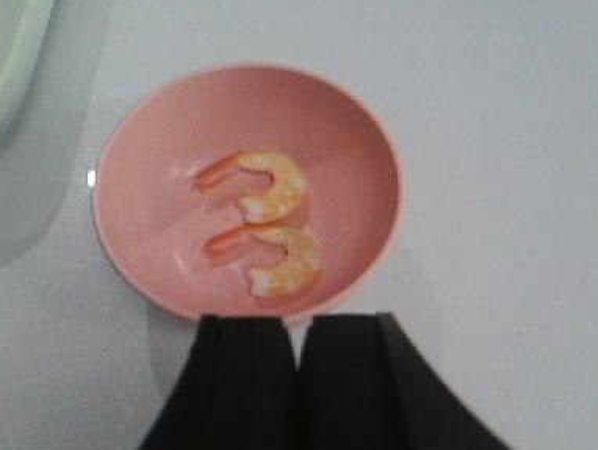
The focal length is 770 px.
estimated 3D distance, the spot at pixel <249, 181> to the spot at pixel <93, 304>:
4 inches
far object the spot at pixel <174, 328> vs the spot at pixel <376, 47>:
The spot at pixel <376, 47>
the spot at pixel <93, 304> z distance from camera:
15 inches
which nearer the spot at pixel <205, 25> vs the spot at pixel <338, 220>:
The spot at pixel <338, 220>
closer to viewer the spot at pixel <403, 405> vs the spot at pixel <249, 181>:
The spot at pixel <403, 405>
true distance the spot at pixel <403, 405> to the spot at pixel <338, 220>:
11 inches
